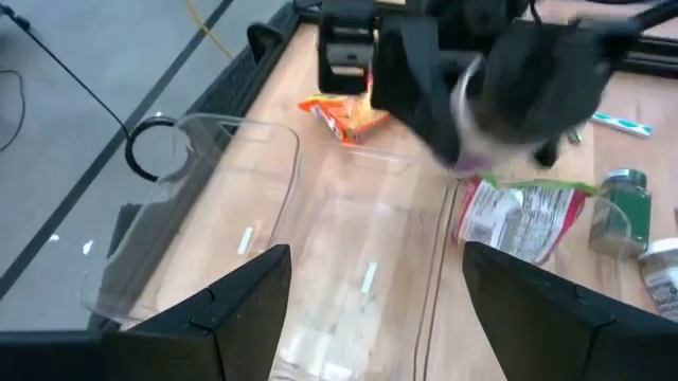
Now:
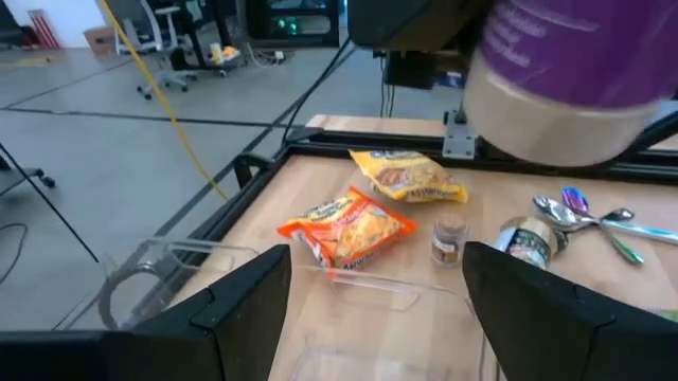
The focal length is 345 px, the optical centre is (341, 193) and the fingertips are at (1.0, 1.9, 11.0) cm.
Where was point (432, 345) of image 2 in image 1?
[414, 195]
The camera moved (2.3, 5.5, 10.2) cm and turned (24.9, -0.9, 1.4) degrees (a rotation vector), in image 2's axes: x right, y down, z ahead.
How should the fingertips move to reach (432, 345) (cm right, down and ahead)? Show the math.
Match in image 1: (414, 195)
Lens distortion: small
Corrected for the turn = (414, 195) rotated by (-24.9, 0.9, -1.4) degrees = (430, 354)
Shift in y = 354 - 345 = 9 px, too small to triangulate
Depth: about 33.3 cm
Right of the camera: about 8.9 cm
Down from the camera: about 14.8 cm
Offset = (right, down, depth) - fingertips = (8.9, 14.8, 33.3) - (1.0, 1.9, 11.0) = (7.9, 12.9, 22.3) cm
Between the fingers? no
